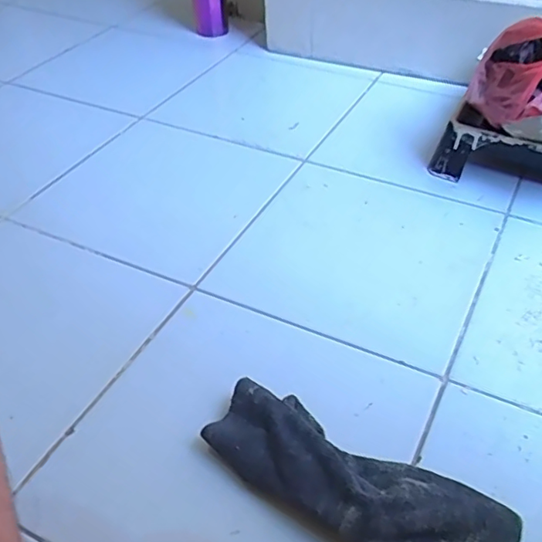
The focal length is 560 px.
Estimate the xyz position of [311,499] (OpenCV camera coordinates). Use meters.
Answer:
(0.032, 0.181, 0.431)

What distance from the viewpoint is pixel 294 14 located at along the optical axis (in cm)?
107.6

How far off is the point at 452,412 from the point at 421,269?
0.216 meters

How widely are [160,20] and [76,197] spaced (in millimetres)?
450

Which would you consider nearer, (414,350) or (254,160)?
(414,350)

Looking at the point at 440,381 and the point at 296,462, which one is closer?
the point at 296,462

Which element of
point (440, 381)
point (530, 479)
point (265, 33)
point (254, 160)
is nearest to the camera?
point (530, 479)

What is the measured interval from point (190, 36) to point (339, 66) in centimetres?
36.0

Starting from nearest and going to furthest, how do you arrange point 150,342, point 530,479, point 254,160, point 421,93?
point 530,479
point 150,342
point 254,160
point 421,93

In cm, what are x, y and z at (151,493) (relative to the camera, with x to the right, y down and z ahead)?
(-10.3, 19.4, 48.3)

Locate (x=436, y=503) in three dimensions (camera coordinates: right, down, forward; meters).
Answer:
(0.131, 0.184, 0.426)

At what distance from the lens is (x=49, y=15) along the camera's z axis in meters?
1.479

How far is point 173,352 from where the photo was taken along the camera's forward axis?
0.592 meters

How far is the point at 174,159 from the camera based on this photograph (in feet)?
3.247

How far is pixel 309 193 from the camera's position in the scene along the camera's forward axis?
801 mm

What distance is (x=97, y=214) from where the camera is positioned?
1.106 meters

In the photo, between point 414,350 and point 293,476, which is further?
point 414,350

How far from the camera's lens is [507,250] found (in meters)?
0.689

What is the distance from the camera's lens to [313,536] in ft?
1.442

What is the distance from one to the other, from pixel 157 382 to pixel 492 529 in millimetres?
339

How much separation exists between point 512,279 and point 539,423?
0.205 metres

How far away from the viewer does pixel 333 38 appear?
109.0 cm

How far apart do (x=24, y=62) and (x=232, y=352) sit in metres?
1.290
